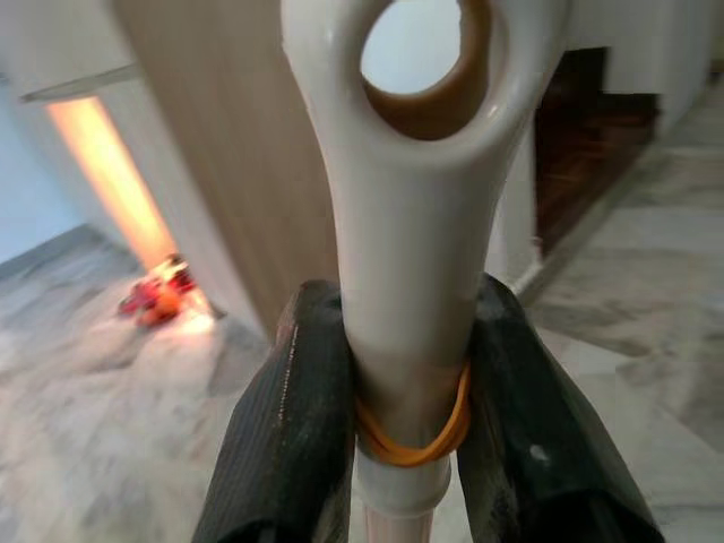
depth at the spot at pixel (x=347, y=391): 0.06 m
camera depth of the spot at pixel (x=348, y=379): 0.06 m
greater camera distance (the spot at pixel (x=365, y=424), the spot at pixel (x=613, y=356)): the spot at pixel (x=613, y=356)
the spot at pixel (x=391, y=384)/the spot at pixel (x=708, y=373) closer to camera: the spot at pixel (x=391, y=384)
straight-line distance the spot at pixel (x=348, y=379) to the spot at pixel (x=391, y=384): 0.01 m
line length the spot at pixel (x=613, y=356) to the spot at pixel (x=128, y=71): 1.17 m
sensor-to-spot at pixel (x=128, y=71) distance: 0.93 m
